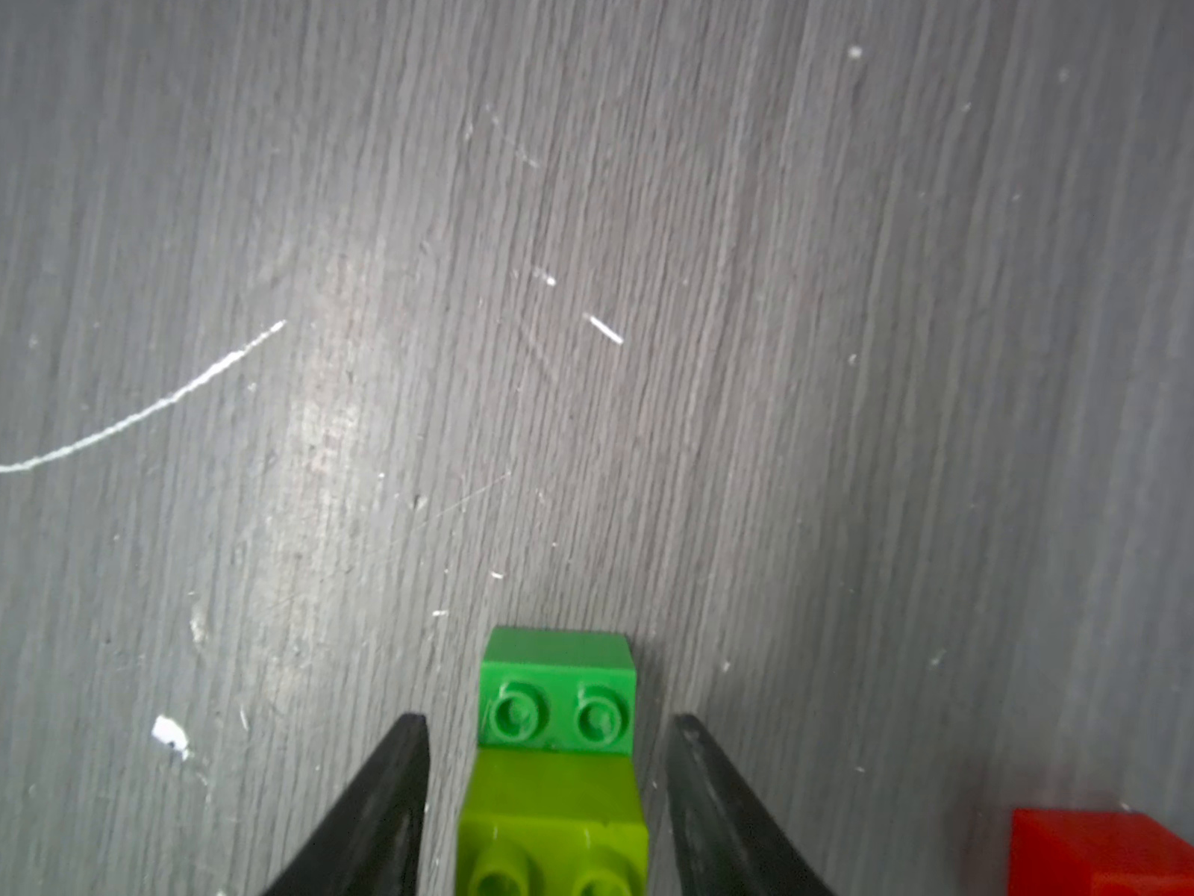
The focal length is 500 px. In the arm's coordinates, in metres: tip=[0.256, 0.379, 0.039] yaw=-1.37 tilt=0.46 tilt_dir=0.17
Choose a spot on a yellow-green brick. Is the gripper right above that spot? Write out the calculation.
Yellow-green brick: at (551, 823)
Going straight down, the gripper lands at: (565, 731)
Offset right in the picture ≈ -0.002 m
Offset up in the picture ≈ -0.006 m
Picture right, in the arm's axes = (cos(yaw), sin(yaw)) = (cos(-1.37), sin(-1.37)) = (0.199, -0.980)
Picture up, in the arm's axes = (-sin(yaw), cos(yaw)) = (0.980, 0.199)
Move = offset right × picture right + offset up × picture up = -0.002 × (0.199, -0.980) + (-0.006) × (0.980, 0.199) = (-0.006, 0.001) m
Goal = tip + move = (0.256, 0.379) + (-0.006, 0.001) = (0.250, 0.380) m
Distance to move = √((-0.006)² + 0.001²) = 0.006 m
Lined up (within 0.02 m)? 0.006 < 0.02, so yes
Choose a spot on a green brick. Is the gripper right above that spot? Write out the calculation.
Green brick: at (556, 690)
Going straight down, the gripper lands at: (565, 731)
Offset right in the picture ≈ -0.002 m
Offset up in the picture ≈ 0.007 m
Picture right, in the arm's axes = (cos(yaw), sin(yaw)) = (cos(-1.37), sin(-1.37)) = (0.199, -0.980)
Picture up, in the arm's axes = (-sin(yaw), cos(yaw)) = (0.980, 0.199)
Move = offset right × picture right + offset up × picture up = -0.002 × (0.199, -0.980) + 0.007 × (0.980, 0.199) = (0.006, 0.003) m
Goal = tip + move = (0.256, 0.379) + (0.006, 0.003) = (0.262, 0.382) m
Distance to move = √(0.006² + 0.003²) = 0.007 m
Lined up (within 0.02 m)? 0.007 < 0.02, so yes
